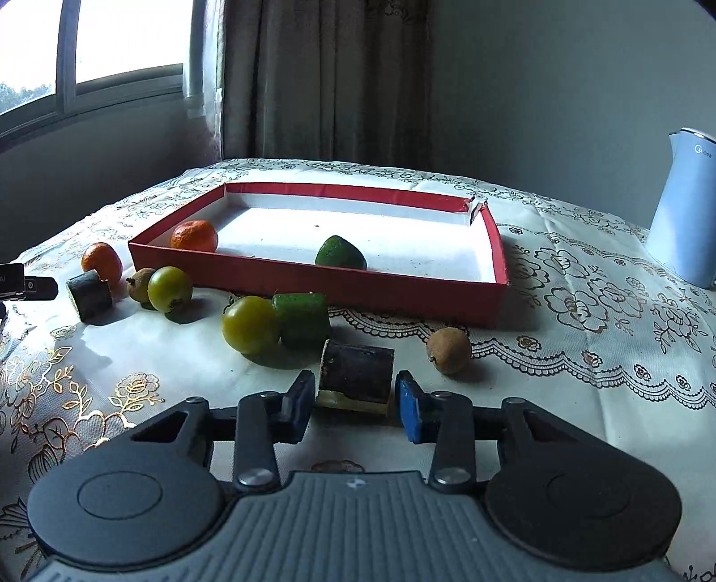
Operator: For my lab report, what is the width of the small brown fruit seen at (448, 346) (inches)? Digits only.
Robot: 1
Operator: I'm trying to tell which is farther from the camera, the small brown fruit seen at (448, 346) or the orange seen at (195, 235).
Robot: orange
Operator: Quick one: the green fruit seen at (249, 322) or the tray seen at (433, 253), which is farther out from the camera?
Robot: tray
